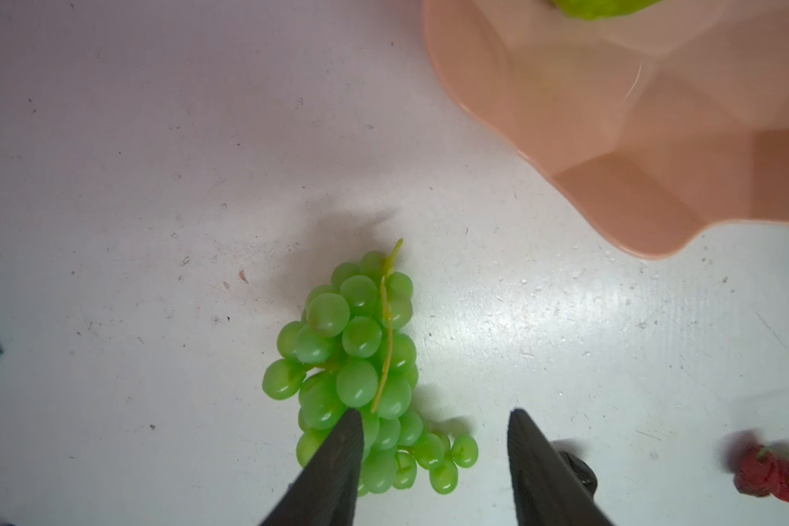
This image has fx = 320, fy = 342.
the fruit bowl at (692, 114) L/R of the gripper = Right.
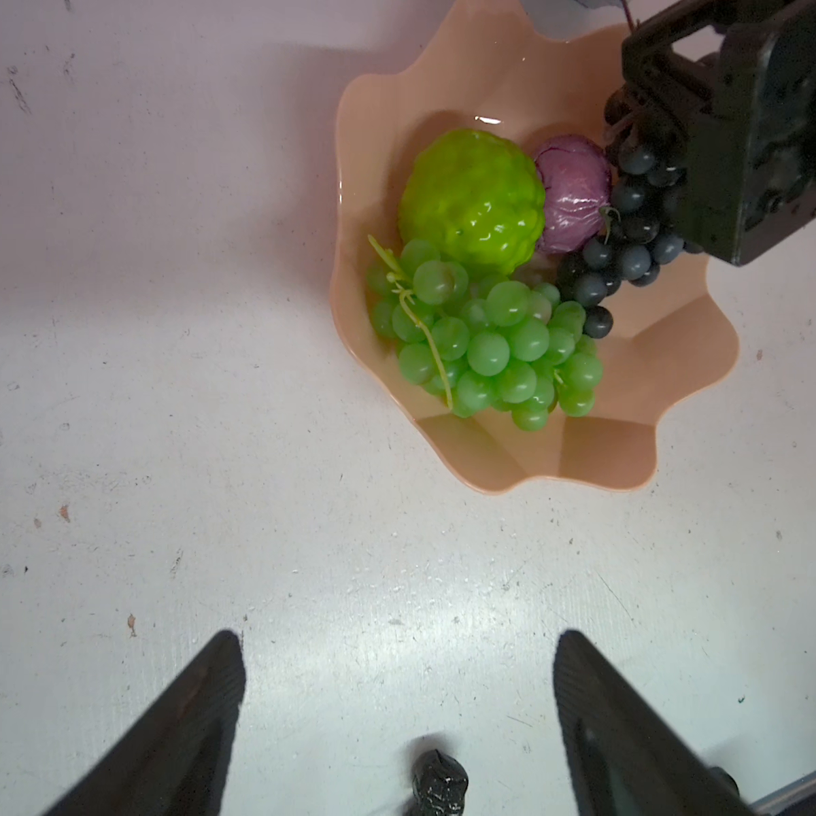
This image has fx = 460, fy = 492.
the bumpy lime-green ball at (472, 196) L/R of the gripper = Right.
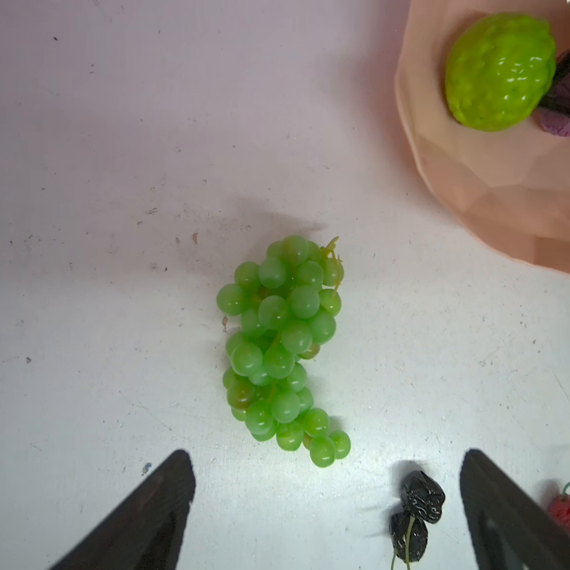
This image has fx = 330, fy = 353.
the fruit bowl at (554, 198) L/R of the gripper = Right.
